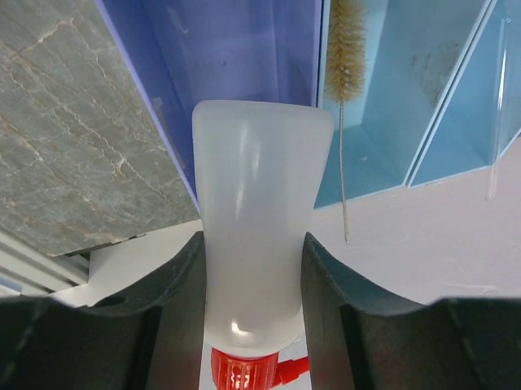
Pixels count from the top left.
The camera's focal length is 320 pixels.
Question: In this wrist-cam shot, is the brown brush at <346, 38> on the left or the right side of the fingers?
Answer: right

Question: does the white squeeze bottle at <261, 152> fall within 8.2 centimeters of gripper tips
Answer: yes

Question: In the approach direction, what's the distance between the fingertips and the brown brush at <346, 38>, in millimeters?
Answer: 93

